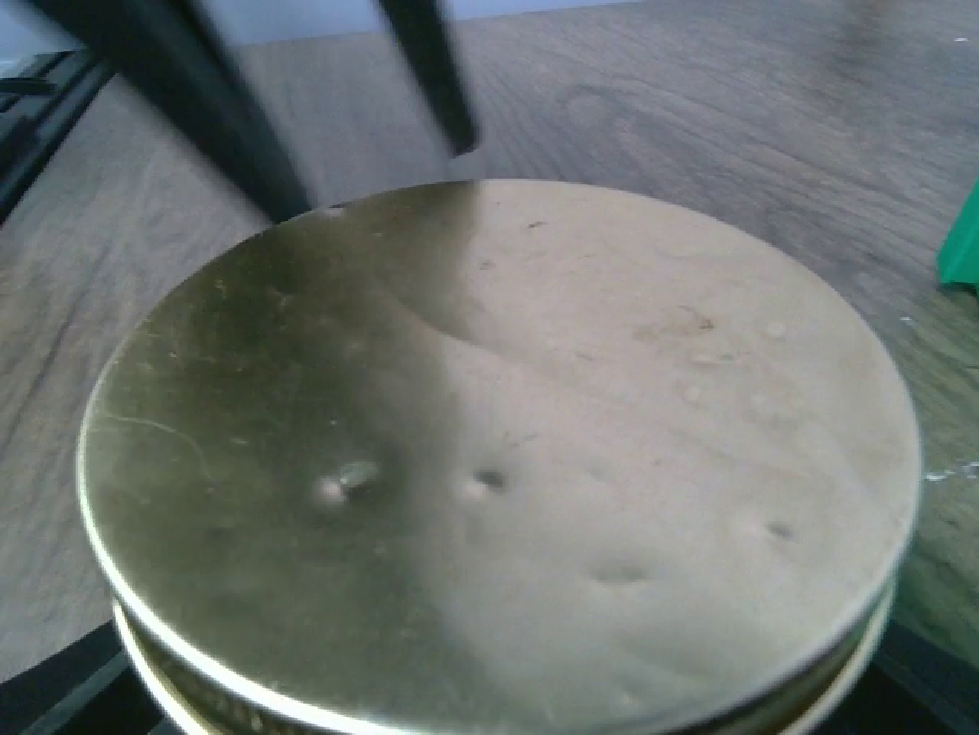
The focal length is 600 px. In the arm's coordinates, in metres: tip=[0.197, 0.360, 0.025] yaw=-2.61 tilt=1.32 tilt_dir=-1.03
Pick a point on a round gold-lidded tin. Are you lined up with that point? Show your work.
Round gold-lidded tin: pixel (508, 458)
Spot straight below the gripper: (496, 583)
Offset right in the picture ≈ 0.002 m
Offset up in the picture ≈ -0.014 m (measured in the arm's xy plane; from this camera angle, the point appears above the landing spot)
Picture right, in the arm's axes = (cos(yaw), sin(yaw)) = (cos(-2.61), sin(-2.61)) = (-0.862, -0.507)
Picture up, in the arm's axes = (-sin(yaw), cos(yaw)) = (0.507, -0.862)
Move = offset right × picture right + offset up × picture up = 0.002 × (-0.862, -0.507) + (-0.014) × (0.507, -0.862) = (-0.009, 0.011) m
Goal = tip + move = (0.197, 0.360) + (-0.009, 0.011) = (0.188, 0.371) m
Distance to move = √((-0.009)² + 0.011²) = 0.014 m
Lined up (within 0.02 m)? 0.014 < 0.02, so yes
